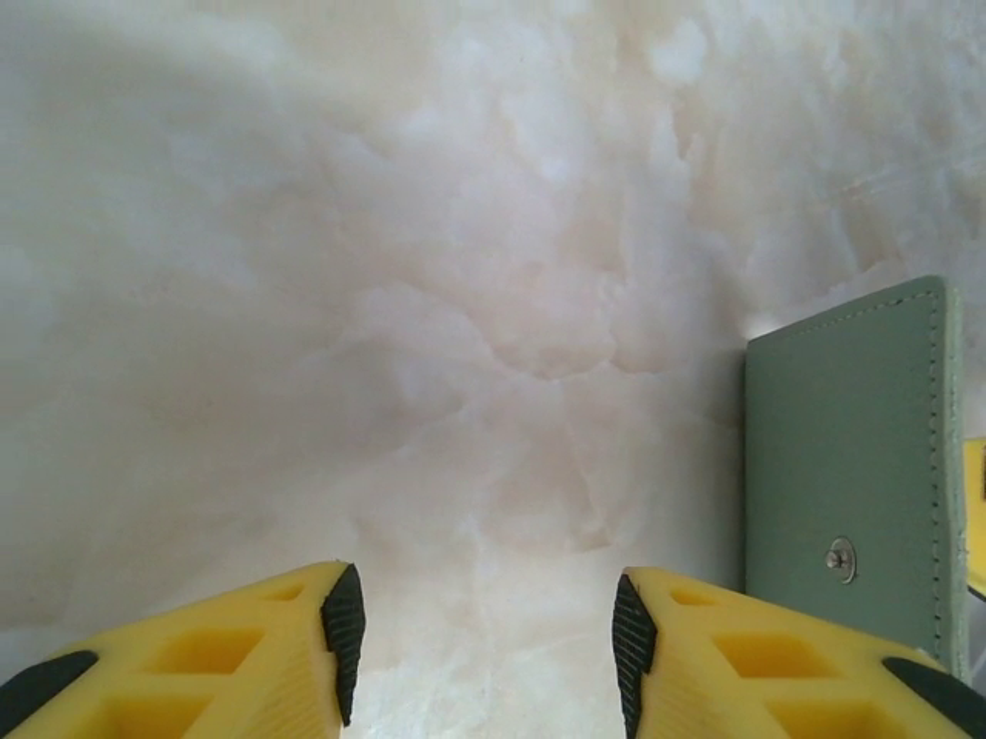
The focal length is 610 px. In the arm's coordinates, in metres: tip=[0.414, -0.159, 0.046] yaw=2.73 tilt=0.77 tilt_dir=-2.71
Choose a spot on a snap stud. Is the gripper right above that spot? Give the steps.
Snap stud: at (840, 559)
Where the gripper would land: (401, 559)
Error right in the image: about 0.088 m
Error up in the image: about -0.002 m
Image right, in the arm's axes = (cos(yaw), sin(yaw)) = (cos(2.73), sin(2.73)) = (-0.916, 0.400)
Image up, in the arm's axes = (-sin(yaw), cos(yaw)) = (-0.400, -0.916)
Move = error right * image right + error up * image up = 0.088 * (-0.916, 0.400) + (-0.002) * (-0.400, -0.916) = (-0.080, 0.037) m
Target = tip + move = (0.414, -0.159) + (-0.080, 0.037) = (0.334, -0.122) m
Length of the move = sqrt((-0.080)^2 + 0.037^2) = 0.088 m
Lined up (within 0.02 m)? 0.088 >= 0.02, so no
